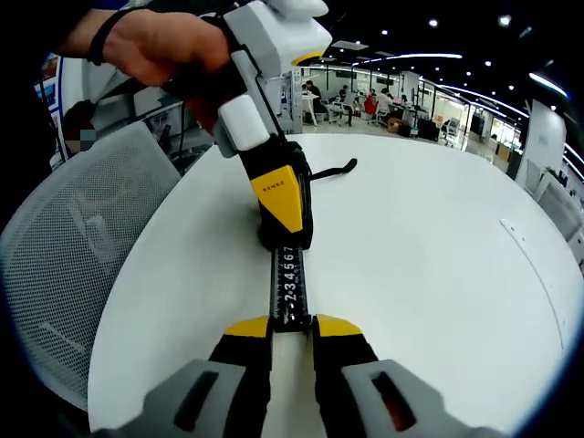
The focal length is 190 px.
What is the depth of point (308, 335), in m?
0.12
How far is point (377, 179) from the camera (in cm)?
29.2
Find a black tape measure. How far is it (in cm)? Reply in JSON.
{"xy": [290, 317], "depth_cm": 11.1}
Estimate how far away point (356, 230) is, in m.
0.20
